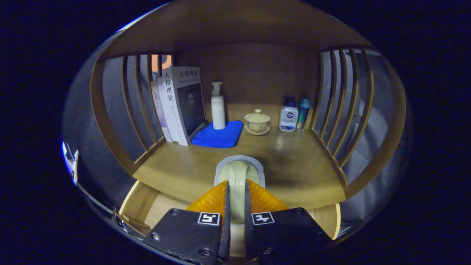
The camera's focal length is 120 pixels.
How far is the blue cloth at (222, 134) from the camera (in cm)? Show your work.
Actual span ≈ 13.9 cm
Edges: (196, 134), (239, 134)
Apparent span = 239 − 196 = 43 px
Distance from the camera = focal length × actual span / apparent span = 120 × 13.9 / 43 = 38.8 cm
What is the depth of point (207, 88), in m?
0.42
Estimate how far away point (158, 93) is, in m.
0.27
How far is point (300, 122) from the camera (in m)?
0.40
